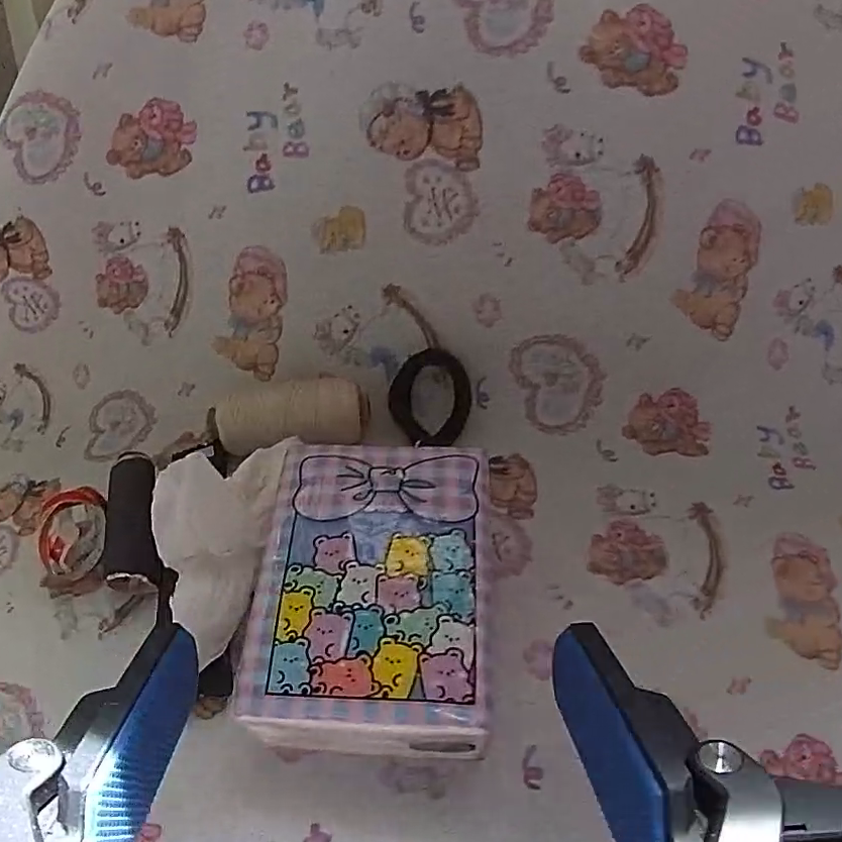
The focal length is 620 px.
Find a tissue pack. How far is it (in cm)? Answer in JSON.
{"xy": [372, 595], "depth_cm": 13.0}
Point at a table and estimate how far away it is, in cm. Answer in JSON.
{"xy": [731, 496], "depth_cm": 18.0}
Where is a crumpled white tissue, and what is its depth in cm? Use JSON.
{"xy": [199, 557], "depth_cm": 14.9}
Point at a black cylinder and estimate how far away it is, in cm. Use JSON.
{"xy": [128, 524], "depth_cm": 17.7}
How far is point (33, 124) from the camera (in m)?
0.174
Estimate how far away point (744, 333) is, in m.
0.188
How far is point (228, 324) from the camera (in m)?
0.226
